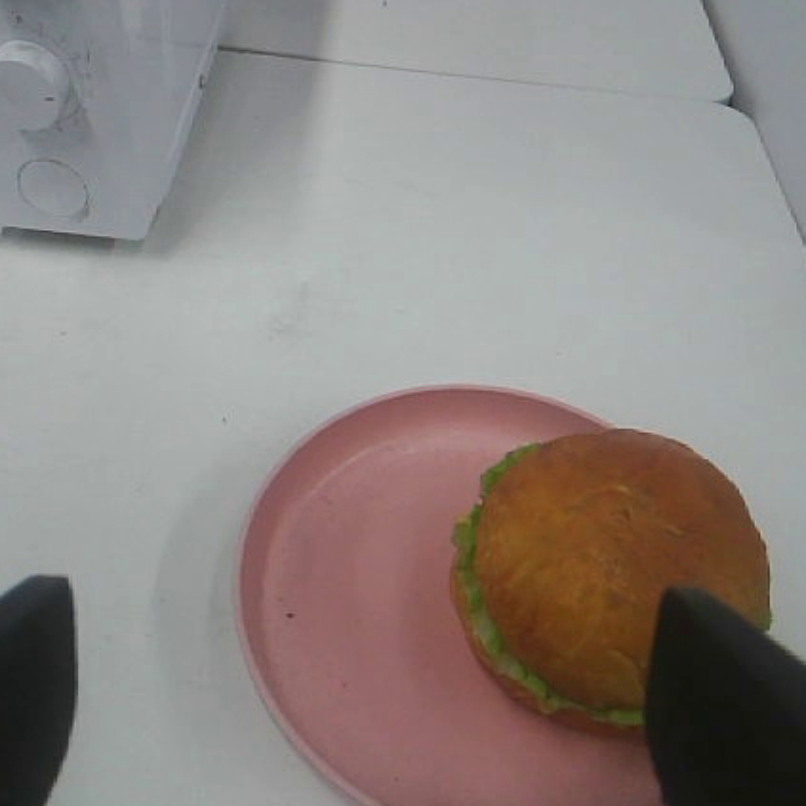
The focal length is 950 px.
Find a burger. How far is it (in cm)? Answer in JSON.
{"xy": [614, 559], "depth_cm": 30.6}
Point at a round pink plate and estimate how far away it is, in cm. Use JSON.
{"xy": [336, 511], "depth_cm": 41.9}
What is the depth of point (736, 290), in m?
0.547
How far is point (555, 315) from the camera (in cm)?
52.2
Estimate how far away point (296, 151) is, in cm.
60.6
